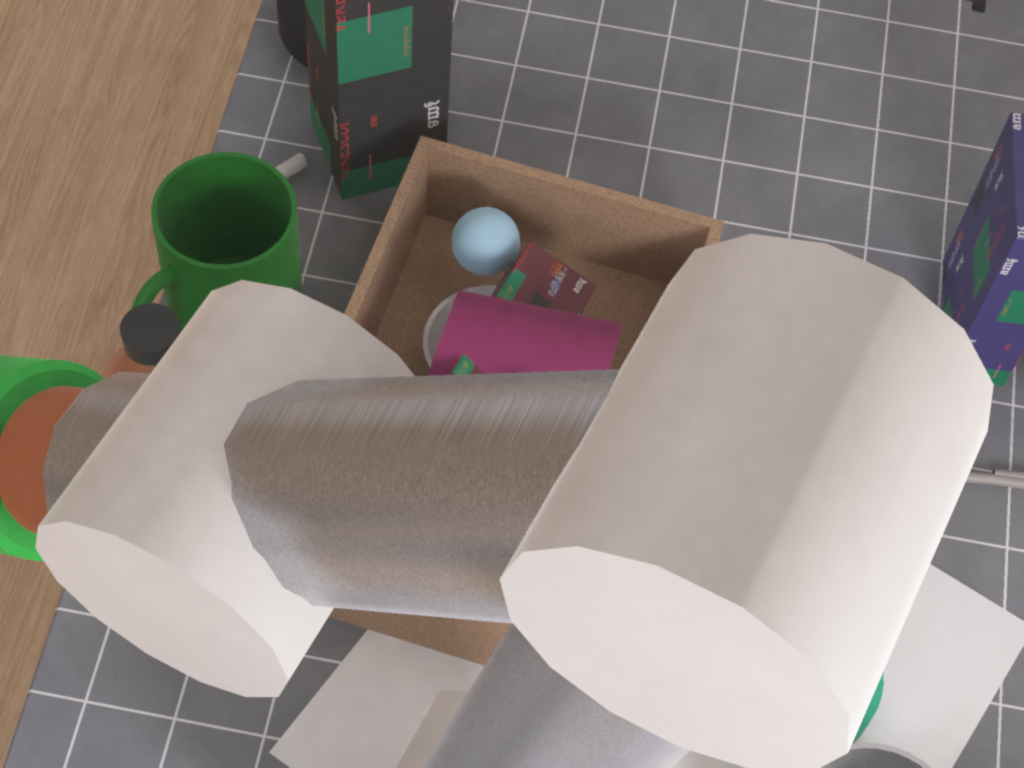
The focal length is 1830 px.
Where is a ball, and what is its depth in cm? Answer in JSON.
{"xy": [485, 241], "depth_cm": 112.5}
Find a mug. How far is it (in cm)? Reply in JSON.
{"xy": [222, 230], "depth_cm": 116.8}
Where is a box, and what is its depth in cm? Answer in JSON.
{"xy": [992, 259], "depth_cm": 109.7}
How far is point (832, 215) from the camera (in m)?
1.247
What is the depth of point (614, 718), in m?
0.589
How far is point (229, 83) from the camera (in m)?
2.219
